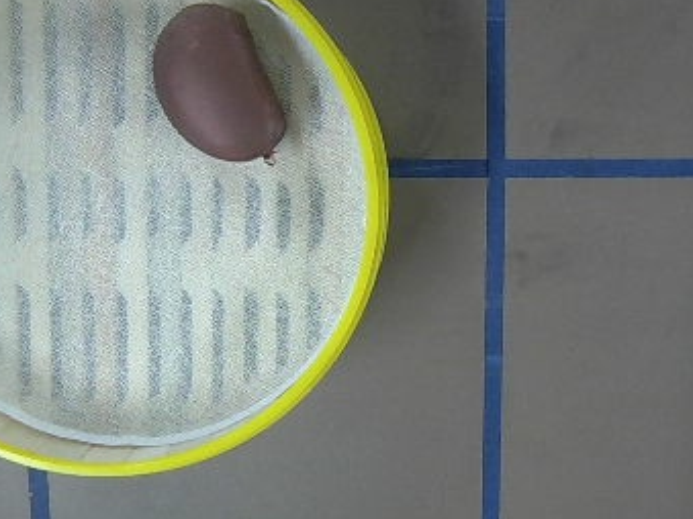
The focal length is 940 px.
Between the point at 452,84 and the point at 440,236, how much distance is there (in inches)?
3.11

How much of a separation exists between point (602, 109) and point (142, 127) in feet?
0.76

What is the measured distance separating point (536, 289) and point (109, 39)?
24.4 centimetres

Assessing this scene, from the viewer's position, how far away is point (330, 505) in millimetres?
520

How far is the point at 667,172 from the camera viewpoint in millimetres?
488

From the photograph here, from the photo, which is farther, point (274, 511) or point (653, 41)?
point (274, 511)

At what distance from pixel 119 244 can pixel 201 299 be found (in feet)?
0.14

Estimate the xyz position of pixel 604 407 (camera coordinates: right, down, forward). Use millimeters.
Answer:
(141, 82, 507)

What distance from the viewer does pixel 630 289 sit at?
49.7 cm

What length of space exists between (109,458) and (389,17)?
0.25 meters

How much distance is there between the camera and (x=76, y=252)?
0.42m

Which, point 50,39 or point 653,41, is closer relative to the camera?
point 50,39

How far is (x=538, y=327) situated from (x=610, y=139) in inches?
4.23

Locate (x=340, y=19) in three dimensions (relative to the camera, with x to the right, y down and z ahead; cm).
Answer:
(-0.3, -12.2, 48.5)

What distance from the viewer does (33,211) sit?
0.42 m

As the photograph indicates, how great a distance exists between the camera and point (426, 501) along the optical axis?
0.52 m

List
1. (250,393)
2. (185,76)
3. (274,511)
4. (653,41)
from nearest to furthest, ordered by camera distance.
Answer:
(185,76) < (250,393) < (653,41) < (274,511)

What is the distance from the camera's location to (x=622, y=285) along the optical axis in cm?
49.7

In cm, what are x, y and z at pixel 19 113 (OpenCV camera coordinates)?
(-13.6, -6.1, 41.5)

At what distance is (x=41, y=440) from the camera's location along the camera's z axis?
41.1 centimetres

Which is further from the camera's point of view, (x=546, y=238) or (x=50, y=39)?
(x=546, y=238)

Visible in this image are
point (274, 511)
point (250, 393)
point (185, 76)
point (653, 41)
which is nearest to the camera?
point (185, 76)

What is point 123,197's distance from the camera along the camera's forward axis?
41.8 cm
